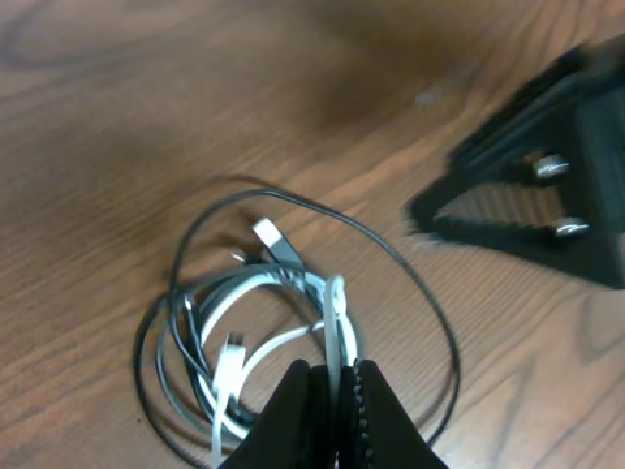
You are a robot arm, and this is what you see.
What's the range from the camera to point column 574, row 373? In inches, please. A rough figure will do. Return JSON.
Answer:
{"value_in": 13}
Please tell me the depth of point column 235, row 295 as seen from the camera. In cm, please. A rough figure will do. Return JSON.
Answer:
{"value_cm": 30}
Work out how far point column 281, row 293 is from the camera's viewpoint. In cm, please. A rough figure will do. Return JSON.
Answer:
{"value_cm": 31}
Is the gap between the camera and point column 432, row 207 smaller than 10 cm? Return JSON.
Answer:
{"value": false}
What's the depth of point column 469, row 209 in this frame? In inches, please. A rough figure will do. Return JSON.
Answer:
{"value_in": 6}
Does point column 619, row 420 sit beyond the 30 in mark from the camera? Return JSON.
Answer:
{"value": false}
